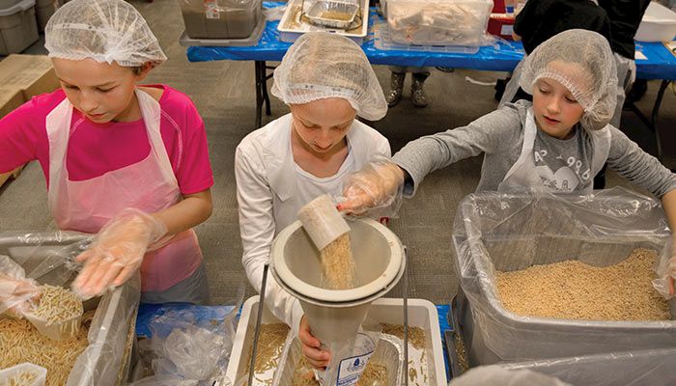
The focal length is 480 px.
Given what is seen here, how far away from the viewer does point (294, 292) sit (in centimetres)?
75

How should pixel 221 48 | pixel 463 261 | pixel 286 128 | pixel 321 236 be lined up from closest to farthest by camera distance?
pixel 321 236 → pixel 463 261 → pixel 286 128 → pixel 221 48

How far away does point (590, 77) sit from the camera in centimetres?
125

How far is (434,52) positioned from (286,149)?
1.59 metres

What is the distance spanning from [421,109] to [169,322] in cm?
297

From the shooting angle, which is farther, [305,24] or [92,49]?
[305,24]

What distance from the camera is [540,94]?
1.30 metres

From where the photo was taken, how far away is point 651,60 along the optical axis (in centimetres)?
252

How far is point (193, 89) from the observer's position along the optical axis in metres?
3.88

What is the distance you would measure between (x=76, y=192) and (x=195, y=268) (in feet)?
1.42

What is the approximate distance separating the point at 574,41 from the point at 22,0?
4388 millimetres

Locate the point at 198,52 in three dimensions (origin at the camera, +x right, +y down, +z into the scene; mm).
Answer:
(-733, -738, 2545)

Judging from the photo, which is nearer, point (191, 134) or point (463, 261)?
point (463, 261)

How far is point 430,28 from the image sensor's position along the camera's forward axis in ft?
8.25

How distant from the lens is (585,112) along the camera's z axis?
1.29 meters

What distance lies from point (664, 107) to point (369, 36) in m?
2.80

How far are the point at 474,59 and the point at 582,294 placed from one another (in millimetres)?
1658

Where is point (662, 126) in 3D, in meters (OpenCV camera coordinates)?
(2.48, -0.50, 3.70)

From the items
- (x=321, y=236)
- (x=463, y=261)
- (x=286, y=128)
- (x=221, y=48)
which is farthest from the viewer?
(x=221, y=48)

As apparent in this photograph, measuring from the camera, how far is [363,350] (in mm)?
962

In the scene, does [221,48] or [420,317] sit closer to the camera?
[420,317]

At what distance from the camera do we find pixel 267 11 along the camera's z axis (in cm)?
285

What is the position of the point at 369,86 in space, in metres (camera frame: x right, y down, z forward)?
(0.07, -0.24, 1.08)
